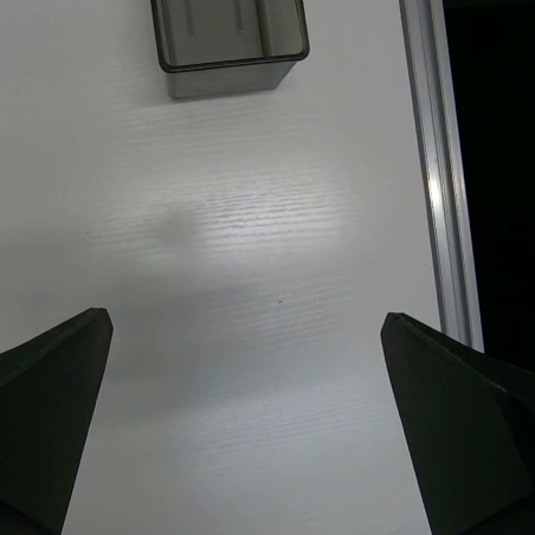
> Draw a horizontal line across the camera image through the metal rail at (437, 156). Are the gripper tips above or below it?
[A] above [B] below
[B] below
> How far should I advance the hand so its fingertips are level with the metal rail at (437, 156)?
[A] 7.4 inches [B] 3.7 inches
[A] 7.4 inches
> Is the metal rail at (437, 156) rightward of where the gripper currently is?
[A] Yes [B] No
[A] Yes
